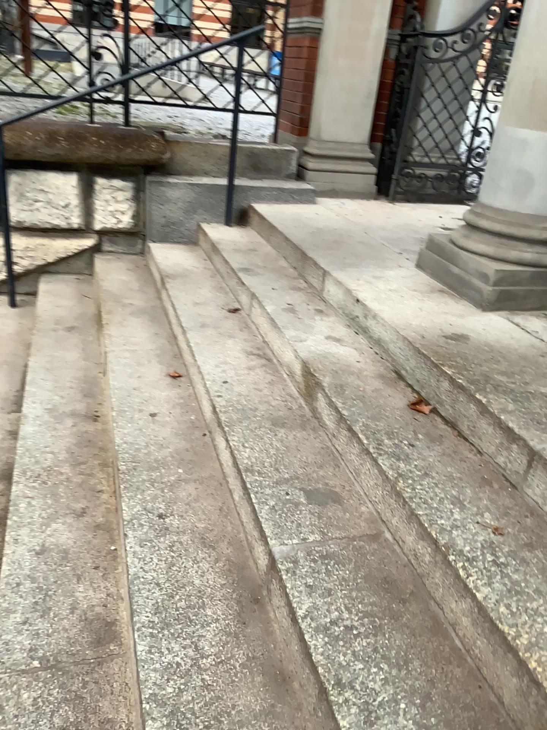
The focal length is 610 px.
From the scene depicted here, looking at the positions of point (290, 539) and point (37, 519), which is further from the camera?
point (37, 519)

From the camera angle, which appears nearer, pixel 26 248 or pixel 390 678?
pixel 390 678

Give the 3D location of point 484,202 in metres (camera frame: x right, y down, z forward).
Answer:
(0.87, -0.63, 2.49)

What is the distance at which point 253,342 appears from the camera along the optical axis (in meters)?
2.60

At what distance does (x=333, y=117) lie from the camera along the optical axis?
4199 millimetres

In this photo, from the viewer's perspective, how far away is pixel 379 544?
1.54 metres

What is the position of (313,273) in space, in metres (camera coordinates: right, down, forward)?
(0.20, -0.40, 2.95)

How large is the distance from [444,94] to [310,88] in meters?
0.98

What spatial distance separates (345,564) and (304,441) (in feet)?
1.75

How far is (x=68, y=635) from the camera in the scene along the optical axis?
1.53 m

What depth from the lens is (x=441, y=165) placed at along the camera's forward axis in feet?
14.9

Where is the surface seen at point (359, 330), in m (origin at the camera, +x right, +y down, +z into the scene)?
(0.35, -0.11, 2.43)

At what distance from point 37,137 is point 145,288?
1112 millimetres

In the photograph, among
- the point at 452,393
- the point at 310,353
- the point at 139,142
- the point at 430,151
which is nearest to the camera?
the point at 452,393

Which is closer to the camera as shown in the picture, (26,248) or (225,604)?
(225,604)

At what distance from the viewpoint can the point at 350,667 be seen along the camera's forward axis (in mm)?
1219

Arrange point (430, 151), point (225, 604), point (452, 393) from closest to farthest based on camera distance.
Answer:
point (225, 604) → point (452, 393) → point (430, 151)

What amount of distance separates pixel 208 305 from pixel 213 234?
79 cm

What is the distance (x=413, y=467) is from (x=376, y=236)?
6.57ft

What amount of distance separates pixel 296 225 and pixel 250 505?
2.11 m

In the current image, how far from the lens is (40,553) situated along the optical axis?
5.84ft

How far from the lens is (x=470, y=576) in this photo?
1.28 m

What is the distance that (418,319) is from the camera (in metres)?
2.28
